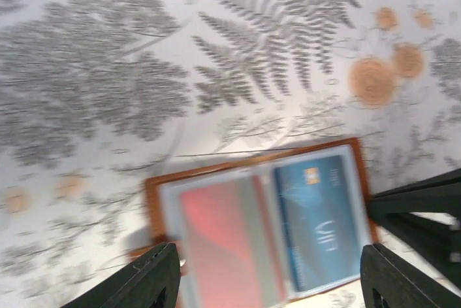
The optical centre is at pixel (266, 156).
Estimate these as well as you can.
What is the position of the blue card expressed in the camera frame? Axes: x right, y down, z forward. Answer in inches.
(1.6, 2.5, 7.7)

